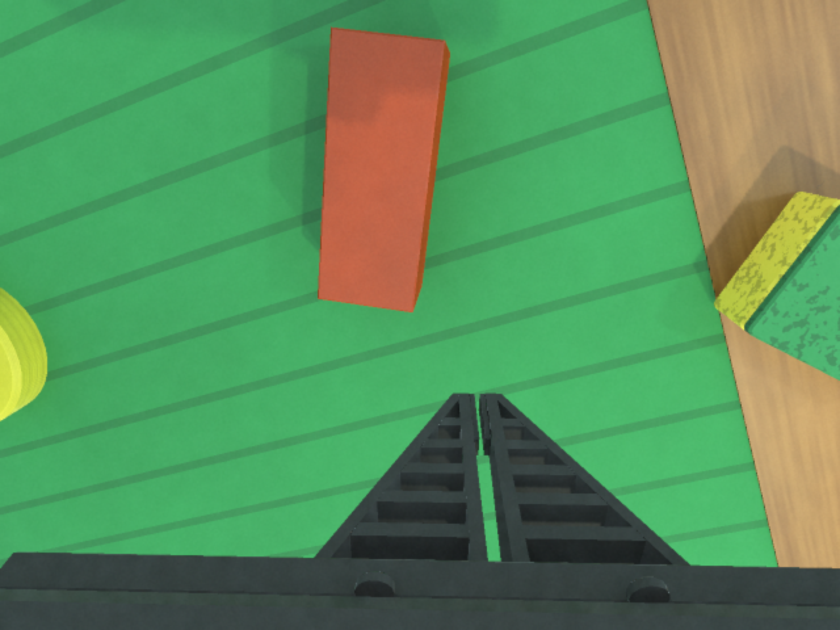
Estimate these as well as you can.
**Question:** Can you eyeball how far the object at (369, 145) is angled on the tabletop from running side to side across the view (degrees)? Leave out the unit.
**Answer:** 83

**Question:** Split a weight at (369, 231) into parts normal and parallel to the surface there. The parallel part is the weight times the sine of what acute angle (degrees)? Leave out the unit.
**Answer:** 0

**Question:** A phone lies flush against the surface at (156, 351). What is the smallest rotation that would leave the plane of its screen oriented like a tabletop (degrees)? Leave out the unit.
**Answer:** 0

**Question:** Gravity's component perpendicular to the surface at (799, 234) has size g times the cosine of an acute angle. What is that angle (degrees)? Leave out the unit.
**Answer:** 89

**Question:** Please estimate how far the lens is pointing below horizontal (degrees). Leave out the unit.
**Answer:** 69

